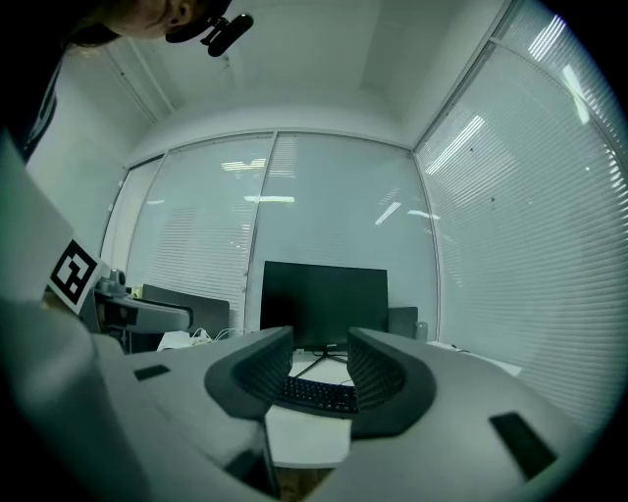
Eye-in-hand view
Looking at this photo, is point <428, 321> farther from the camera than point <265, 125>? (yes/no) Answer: no
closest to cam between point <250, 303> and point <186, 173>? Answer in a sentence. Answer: Looking at point <250, 303> and point <186, 173>, what sits nearer the lens is point <250, 303>.
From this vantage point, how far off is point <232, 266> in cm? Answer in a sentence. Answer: The distance from the camera to point <232, 266> comes out to 82.6 cm.
